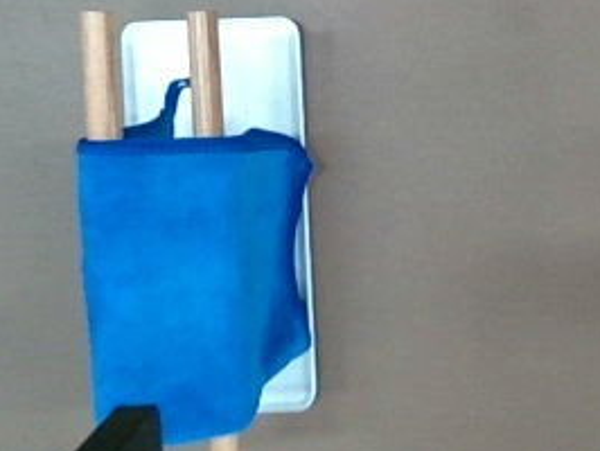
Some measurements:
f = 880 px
### In terms of distance to the camera, which is greater: the towel @ (x=188, y=267) or the spot @ (x=258, y=64)?
The spot @ (x=258, y=64)

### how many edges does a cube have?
twelve edges

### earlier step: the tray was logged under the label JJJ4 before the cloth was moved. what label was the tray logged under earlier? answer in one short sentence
the tray was logged under the label JJJ4.

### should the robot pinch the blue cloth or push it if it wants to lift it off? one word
pinch

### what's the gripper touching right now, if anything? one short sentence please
the dark finger at the bottom edge seems to be at the lower corner of the blue cloth.

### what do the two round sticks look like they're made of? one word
wood

